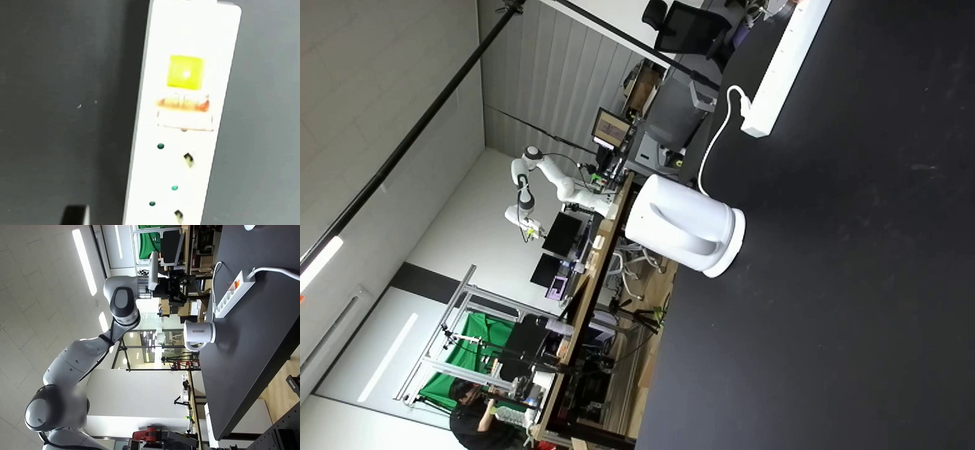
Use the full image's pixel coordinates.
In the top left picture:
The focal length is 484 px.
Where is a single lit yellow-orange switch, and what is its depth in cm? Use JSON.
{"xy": [185, 72], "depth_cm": 28.2}
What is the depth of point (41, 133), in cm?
33.1
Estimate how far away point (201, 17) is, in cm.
27.8
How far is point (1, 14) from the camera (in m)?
0.301
